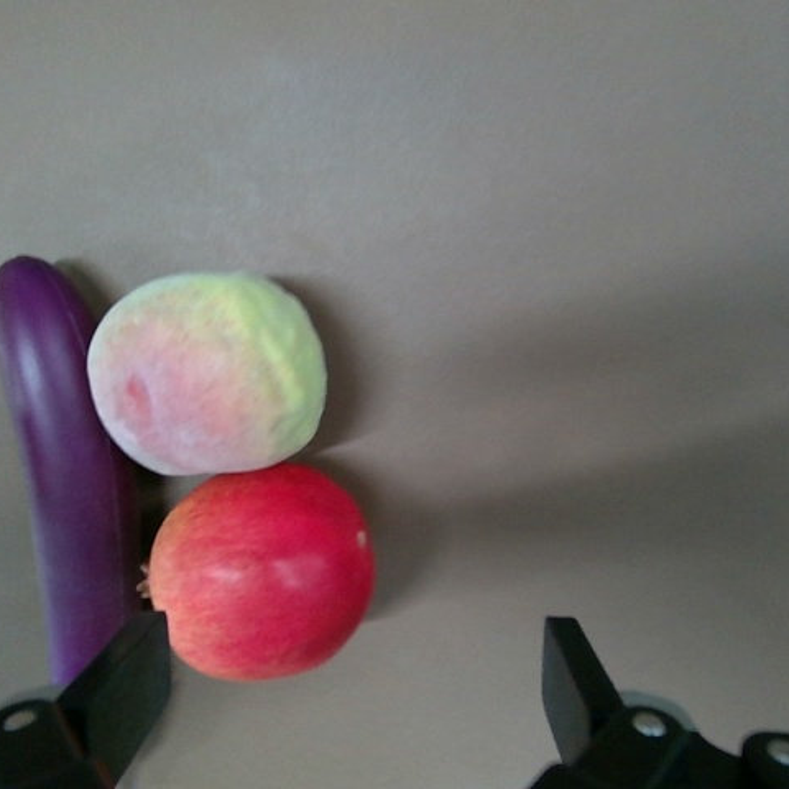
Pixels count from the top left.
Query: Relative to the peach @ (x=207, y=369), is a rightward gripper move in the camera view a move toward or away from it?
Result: Away from
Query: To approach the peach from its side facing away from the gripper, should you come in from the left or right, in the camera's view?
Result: Left
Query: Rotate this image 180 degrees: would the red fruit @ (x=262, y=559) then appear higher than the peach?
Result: Yes
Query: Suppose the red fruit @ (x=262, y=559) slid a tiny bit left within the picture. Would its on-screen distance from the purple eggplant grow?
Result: No
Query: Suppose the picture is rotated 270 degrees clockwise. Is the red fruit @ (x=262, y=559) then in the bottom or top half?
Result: Bottom
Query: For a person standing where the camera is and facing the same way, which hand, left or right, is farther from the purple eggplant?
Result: Right
